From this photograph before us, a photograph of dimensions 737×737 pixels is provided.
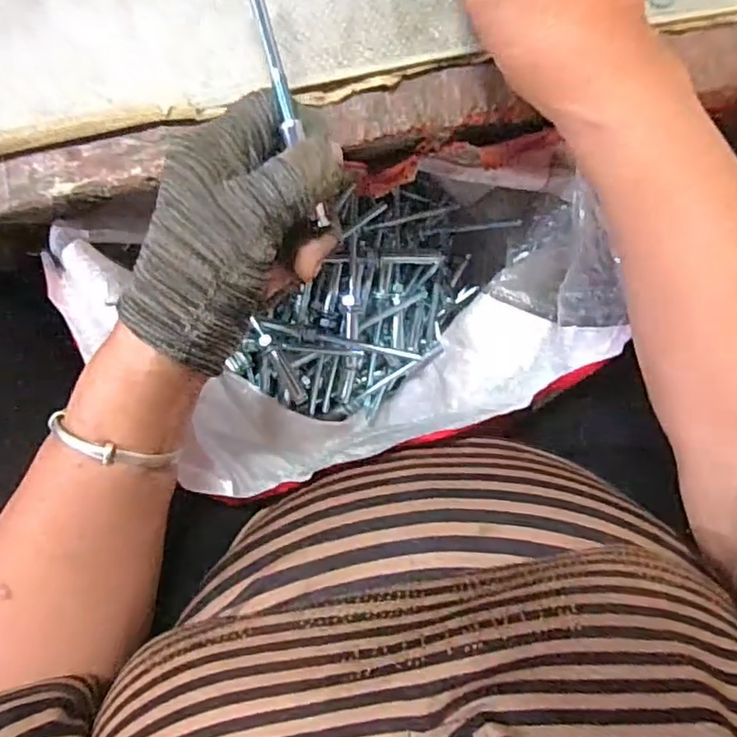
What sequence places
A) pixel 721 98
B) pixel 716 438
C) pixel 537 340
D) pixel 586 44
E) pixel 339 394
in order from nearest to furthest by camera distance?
pixel 586 44, pixel 716 438, pixel 721 98, pixel 537 340, pixel 339 394

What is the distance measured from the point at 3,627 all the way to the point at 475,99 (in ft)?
1.177

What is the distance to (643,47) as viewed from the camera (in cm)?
28.7

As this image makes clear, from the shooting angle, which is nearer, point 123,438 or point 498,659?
point 498,659

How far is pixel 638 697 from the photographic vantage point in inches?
7.93

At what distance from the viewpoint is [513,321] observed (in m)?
0.479

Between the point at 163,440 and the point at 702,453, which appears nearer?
the point at 163,440

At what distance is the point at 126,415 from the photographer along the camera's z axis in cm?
26.6

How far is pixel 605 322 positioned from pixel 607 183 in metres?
0.129

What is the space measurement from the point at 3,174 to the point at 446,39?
0.794ft

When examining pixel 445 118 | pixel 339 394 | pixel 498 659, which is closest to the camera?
pixel 498 659

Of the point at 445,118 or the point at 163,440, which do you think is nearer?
the point at 163,440

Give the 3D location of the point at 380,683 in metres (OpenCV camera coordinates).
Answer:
(0.004, 0.116, 0.220)

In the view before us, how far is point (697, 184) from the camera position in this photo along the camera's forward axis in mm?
287

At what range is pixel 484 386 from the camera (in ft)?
1.610

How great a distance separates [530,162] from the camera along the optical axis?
0.416 meters

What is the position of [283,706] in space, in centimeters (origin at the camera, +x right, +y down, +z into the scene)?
(-3.2, 12.6, 21.9)

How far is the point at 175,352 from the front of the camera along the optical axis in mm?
259

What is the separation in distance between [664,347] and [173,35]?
11.48 inches

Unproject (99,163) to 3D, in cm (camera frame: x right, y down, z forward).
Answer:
(-14.0, -10.6, 31.5)

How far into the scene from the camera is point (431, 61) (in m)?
0.340

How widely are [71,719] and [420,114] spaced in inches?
13.41

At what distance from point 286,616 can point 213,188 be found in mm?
181
